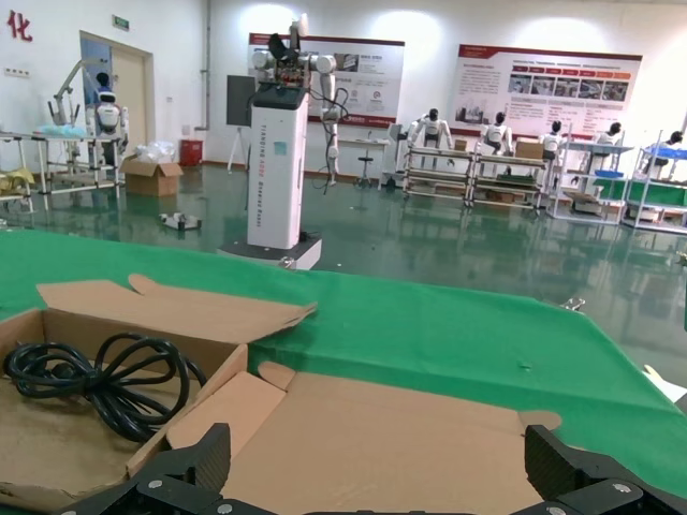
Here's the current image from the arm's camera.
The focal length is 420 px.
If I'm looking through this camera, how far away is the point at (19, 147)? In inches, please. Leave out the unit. 157.3
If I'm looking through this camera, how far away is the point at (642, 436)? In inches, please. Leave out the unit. 16.7
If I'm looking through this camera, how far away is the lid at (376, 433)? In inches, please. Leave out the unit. 14.5
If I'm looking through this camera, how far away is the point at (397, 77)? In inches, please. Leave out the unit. 247.9
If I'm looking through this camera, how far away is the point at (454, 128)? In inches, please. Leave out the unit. 251.1
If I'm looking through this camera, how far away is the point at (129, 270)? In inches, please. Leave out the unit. 28.4
